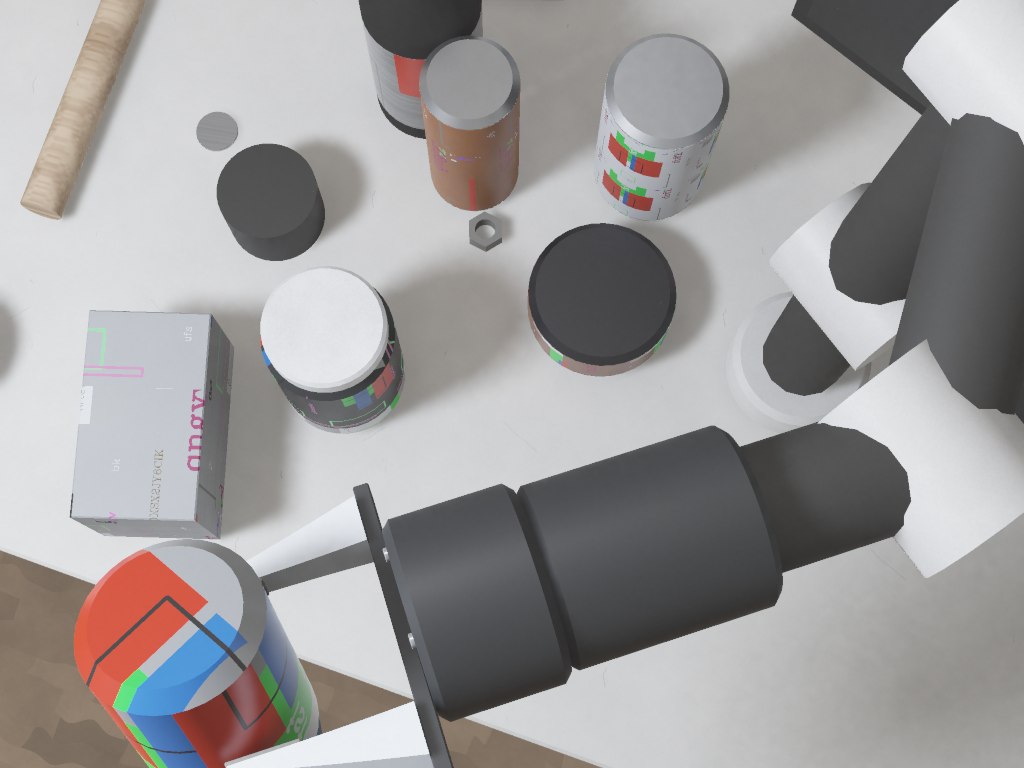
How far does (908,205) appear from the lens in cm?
61.7

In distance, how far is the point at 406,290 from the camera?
3.031 feet

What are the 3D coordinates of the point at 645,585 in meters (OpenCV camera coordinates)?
(0.044, 0.066, 0.508)

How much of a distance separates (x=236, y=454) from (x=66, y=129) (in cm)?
21.8

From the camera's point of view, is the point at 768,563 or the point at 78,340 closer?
the point at 768,563

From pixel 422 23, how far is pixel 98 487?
297 millimetres

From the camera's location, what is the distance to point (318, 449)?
2.958ft

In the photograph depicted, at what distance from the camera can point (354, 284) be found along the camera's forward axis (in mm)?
808

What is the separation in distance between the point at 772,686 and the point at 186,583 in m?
0.47

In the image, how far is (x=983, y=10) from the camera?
0.52 metres

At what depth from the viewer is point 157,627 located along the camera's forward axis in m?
0.48

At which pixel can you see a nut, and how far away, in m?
(481, 221), 0.926 m

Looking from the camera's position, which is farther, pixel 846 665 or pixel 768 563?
pixel 846 665

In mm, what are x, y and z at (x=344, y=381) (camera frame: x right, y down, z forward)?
(-86, -1, 797)

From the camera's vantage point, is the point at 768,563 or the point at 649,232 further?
the point at 649,232

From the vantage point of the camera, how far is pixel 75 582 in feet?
5.83

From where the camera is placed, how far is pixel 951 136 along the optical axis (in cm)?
54.5

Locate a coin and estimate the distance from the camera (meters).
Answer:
(217, 131), 0.944 meters

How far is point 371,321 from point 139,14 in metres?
0.29
